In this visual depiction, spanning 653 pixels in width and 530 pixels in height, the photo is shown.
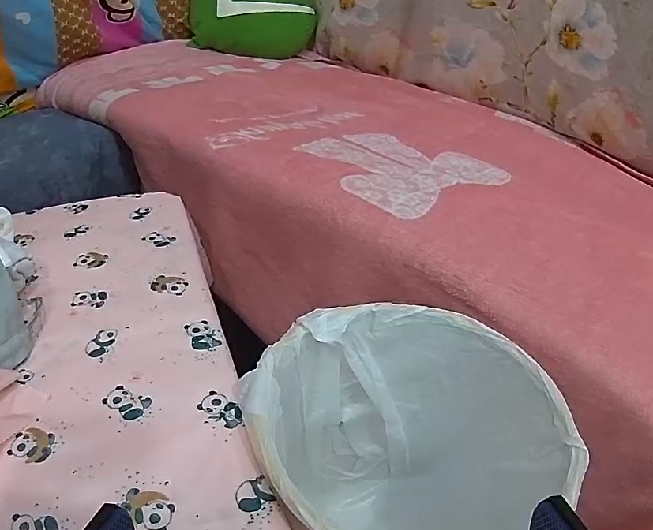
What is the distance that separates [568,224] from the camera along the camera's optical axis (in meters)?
0.56

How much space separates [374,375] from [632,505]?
27.5cm

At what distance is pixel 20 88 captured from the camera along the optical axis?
0.95m

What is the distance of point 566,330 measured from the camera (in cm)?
39.0

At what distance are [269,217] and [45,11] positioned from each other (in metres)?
0.84

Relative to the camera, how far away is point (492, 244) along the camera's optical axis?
0.49 metres

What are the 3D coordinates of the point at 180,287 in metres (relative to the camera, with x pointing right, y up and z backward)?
(-0.131, -0.017, -0.429)

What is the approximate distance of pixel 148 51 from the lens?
3.650 feet

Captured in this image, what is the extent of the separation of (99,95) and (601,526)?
1.05 m

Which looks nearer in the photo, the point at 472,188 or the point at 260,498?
the point at 260,498

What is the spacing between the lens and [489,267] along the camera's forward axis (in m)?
0.45

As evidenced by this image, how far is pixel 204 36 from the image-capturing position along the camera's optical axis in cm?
122.0

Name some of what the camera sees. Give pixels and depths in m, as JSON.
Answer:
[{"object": "white-lined trash bin", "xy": [412, 445], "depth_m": 0.482}, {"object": "pink blanket", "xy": [452, 224], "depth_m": 0.509}]

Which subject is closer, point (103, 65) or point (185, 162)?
point (185, 162)

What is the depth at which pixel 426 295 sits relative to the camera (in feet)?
1.50

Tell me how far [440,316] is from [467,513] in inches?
7.93

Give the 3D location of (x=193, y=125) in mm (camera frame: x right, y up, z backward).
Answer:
(-194, 213, -691)

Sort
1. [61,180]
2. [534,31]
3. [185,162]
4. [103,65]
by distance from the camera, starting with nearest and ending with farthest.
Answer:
[185,162], [61,180], [534,31], [103,65]
